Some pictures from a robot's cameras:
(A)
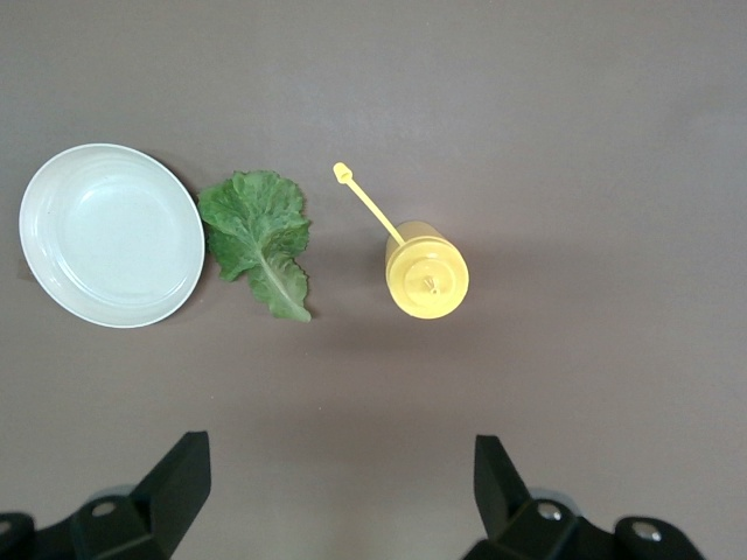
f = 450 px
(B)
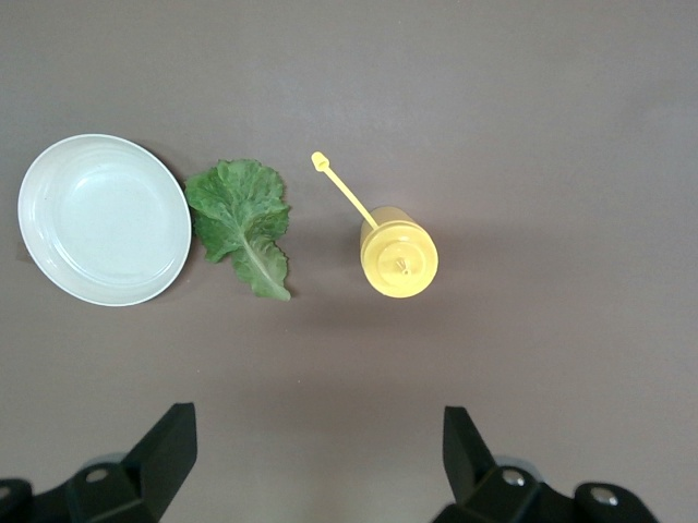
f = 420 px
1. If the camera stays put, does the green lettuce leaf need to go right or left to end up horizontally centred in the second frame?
right
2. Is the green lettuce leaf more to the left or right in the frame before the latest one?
left
